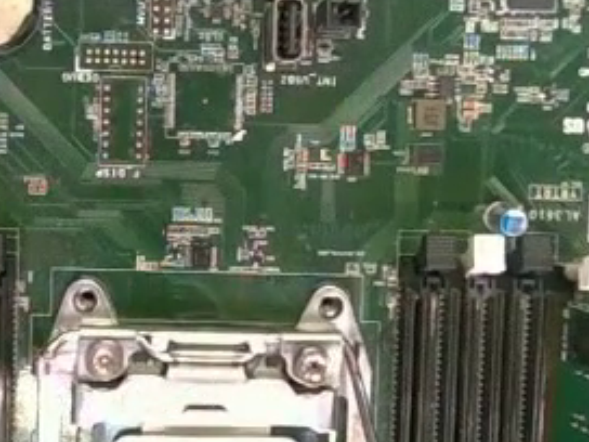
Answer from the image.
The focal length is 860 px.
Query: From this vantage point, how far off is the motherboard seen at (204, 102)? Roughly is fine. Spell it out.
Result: nineteen centimetres
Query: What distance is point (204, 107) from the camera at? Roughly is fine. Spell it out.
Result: nineteen centimetres
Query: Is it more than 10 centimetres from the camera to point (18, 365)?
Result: yes
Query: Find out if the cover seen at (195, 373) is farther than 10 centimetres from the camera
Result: yes
